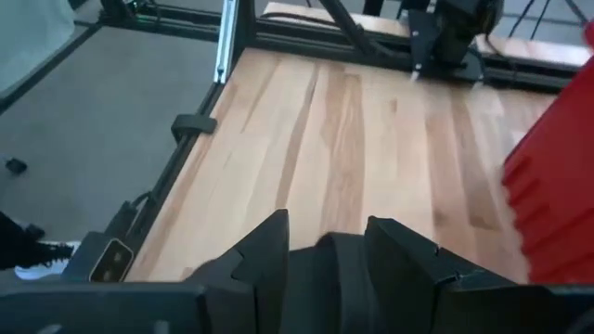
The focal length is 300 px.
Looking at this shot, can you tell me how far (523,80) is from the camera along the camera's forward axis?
508 mm

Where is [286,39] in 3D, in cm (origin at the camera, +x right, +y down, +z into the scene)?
(-2.1, -23.7, 55.0)

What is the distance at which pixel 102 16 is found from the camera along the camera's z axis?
1.825 ft

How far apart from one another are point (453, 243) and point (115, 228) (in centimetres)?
36.3

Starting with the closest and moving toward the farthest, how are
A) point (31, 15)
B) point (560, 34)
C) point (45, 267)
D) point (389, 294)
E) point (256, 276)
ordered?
point (256, 276) → point (389, 294) → point (45, 267) → point (31, 15) → point (560, 34)

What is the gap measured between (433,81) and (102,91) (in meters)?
1.774

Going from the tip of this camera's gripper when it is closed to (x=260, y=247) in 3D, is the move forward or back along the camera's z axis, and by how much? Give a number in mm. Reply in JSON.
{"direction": "back", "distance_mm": 35}

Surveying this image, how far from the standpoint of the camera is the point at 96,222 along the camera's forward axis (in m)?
1.208

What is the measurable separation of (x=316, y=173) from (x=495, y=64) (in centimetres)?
40.7

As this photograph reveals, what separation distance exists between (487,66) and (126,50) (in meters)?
2.067

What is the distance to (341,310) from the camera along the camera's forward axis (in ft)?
0.775

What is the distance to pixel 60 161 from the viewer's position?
1.374 m

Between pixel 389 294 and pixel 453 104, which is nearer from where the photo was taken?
pixel 389 294

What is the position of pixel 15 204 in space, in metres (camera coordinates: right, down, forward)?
(-1.171, 0.150, 1.234)

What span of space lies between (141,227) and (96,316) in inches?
13.17

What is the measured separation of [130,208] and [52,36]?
227.6 cm

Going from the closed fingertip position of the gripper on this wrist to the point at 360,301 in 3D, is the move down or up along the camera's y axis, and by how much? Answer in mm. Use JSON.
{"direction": "down", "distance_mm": 90}

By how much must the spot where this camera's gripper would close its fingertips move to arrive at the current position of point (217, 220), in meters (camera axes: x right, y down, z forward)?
(-0.102, 0.041, 0.236)

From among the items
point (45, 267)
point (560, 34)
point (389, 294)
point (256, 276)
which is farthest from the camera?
point (560, 34)

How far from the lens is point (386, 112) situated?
46.8cm

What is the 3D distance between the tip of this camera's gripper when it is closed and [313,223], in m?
0.245

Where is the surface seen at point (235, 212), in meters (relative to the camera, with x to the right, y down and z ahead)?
(-0.073, 0.052, 0.352)

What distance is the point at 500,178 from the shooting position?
0.403m

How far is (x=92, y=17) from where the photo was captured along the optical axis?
2109mm

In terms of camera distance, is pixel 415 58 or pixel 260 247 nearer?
pixel 260 247

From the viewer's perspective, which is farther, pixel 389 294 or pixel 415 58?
pixel 415 58

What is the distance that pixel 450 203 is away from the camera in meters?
0.375
